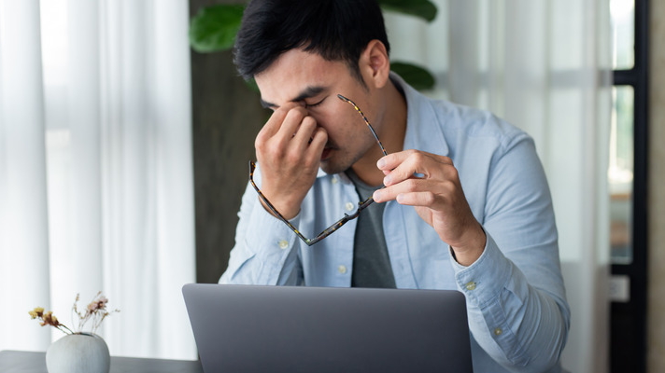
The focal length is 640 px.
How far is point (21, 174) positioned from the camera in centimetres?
150

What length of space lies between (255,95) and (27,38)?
1.25 meters

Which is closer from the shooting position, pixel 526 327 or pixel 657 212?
pixel 526 327

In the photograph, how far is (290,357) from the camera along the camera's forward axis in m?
0.84

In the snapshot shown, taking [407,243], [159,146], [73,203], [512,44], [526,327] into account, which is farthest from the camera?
[512,44]

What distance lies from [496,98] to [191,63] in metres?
1.16

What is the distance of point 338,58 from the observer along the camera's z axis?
1.29 m

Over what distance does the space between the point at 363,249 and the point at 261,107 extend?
1.42 m

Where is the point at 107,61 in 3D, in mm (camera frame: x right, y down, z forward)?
(-637, -356, 1831)

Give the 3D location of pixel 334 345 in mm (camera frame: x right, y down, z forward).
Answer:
(3, 203, 820)

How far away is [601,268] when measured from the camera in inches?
95.2

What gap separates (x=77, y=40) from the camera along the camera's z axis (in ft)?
5.57

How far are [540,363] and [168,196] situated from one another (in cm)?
135

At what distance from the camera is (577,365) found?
2363mm

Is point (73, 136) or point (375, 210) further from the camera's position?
point (73, 136)

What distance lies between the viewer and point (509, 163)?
133 cm

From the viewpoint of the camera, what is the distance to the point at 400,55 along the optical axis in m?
2.58

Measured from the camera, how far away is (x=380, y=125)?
1.44 m

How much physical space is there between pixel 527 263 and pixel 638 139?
144 cm

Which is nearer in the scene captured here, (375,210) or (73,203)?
(375,210)

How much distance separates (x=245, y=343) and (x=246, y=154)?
1918 mm

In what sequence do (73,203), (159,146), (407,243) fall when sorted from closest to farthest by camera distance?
1. (407,243)
2. (73,203)
3. (159,146)

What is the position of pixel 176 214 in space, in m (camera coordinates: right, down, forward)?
(-0.50, 0.09, 2.08)
